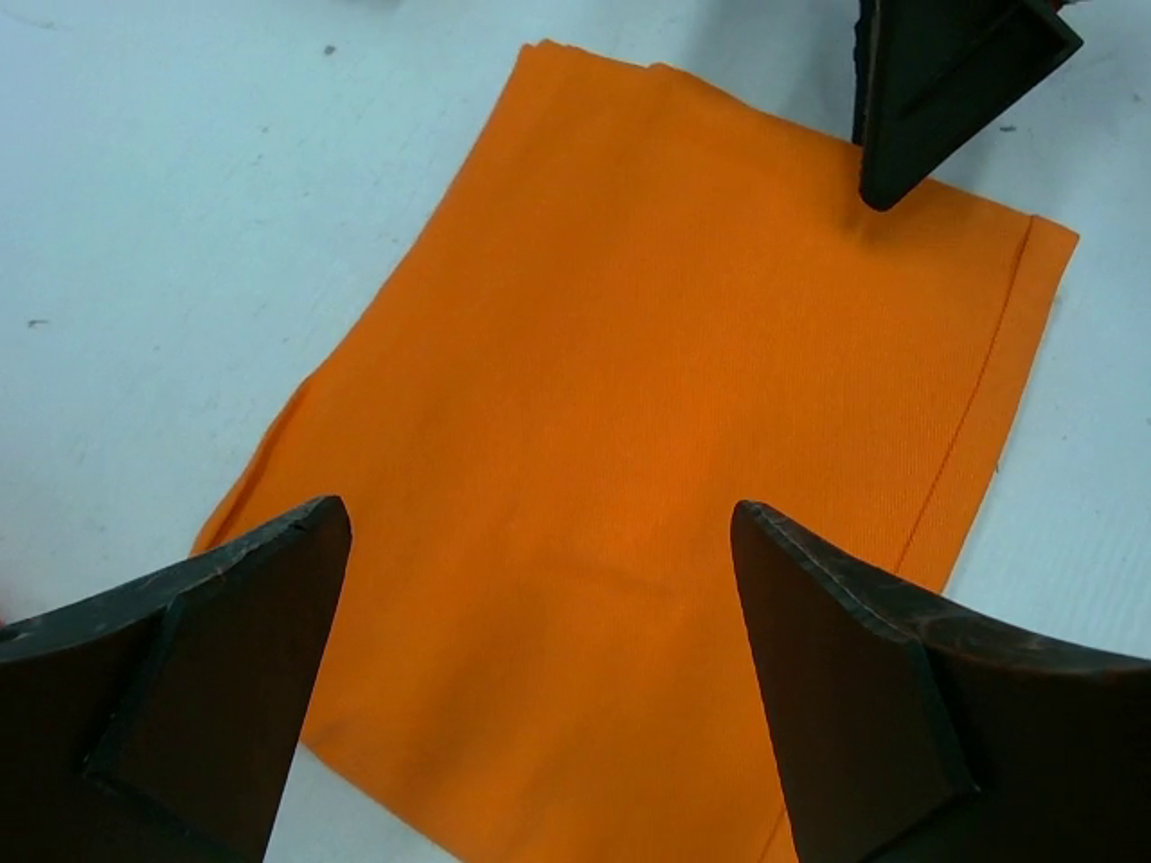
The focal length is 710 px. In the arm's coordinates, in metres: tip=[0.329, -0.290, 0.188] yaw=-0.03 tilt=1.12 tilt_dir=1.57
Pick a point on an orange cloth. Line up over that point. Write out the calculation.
Orange cloth: pixel (650, 322)
Where the gripper would land: (567, 560)
Error right in the image: about 0.035 m
Error up in the image: about 0.100 m
Image right, in the arm's axes = (cos(yaw), sin(yaw)) = (cos(-0.03), sin(-0.03)) = (1.000, -0.030)
Image up, in the arm's axes = (-sin(yaw), cos(yaw)) = (0.030, 1.000)
Move = error right * image right + error up * image up = 0.035 * (1.000, -0.030) + 0.100 * (0.030, 1.000) = (0.038, 0.099) m
New position = tip + move = (0.329, -0.290) + (0.038, 0.099) = (0.367, -0.191) m
Distance to move = sqrt(0.038^2 + 0.099^2) = 0.106 m
Lined up to begin with (within 0.02 m)? 0.106 >= 0.02, so no
